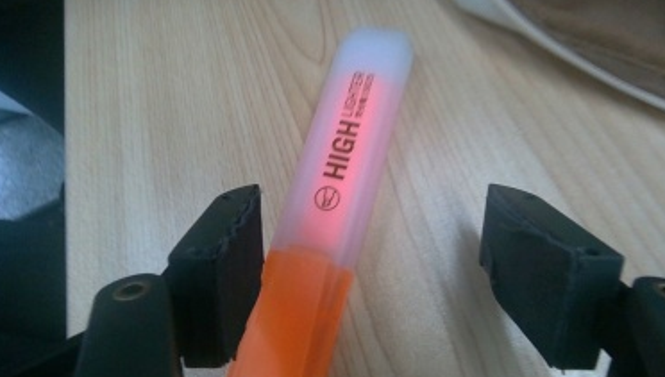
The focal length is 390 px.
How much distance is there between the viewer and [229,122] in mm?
139

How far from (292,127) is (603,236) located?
3.95 inches

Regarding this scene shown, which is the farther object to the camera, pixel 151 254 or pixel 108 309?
pixel 151 254

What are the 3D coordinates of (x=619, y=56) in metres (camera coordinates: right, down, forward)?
(0.090, -0.042, 0.120)

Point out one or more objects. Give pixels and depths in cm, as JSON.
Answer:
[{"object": "highlighter", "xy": [340, 190], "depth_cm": 10.9}]

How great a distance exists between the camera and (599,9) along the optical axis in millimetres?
129

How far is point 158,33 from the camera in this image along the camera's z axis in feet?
0.528

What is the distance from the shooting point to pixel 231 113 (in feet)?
0.460

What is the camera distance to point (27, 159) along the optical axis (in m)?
0.644

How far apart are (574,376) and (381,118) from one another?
3.33 inches

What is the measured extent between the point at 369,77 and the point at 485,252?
0.063 meters

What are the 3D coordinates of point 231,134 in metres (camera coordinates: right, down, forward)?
(-0.035, -0.019, 0.137)

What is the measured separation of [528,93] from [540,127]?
0.044ft

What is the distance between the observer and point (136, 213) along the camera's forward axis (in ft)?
0.424

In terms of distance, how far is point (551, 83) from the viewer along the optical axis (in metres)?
0.128

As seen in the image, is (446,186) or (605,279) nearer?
(605,279)

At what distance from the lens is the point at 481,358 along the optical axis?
0.327 feet

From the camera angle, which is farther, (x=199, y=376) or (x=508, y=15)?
(x=508, y=15)
